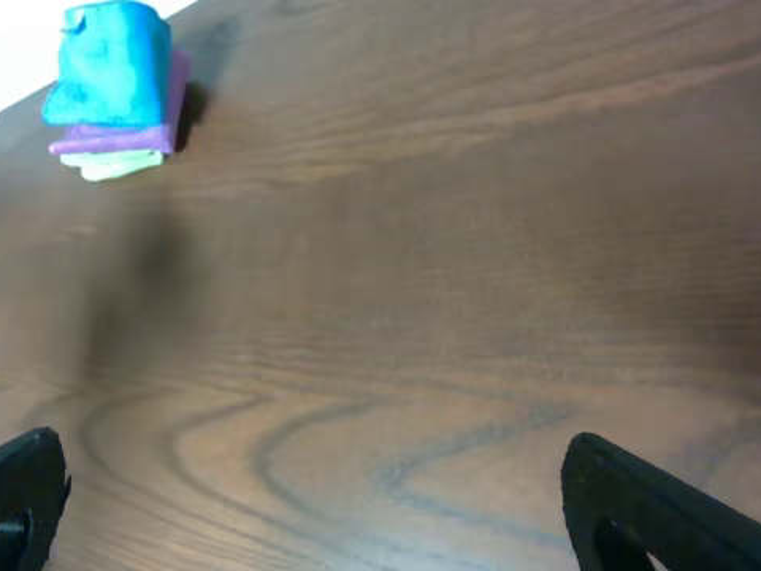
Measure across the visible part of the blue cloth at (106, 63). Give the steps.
Physical span ≈ 11.2 cm
Edge pixels: (59, 62), (170, 65)
Apparent span = √((170 − 59)² + (65 − 62)²) = 111 px
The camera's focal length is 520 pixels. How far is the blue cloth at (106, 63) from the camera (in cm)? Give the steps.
Depth = focal length × physical span / apparent span = 520 × 11.2 / 111 = 52.5 cm
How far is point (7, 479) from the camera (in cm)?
7.9
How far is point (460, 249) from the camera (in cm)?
32.5
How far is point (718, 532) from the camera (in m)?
0.061
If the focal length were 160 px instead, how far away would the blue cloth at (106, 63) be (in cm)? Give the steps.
Depth = focal length × physical span / apparent span = 160 × 11.2 / 111 = 16.1 cm
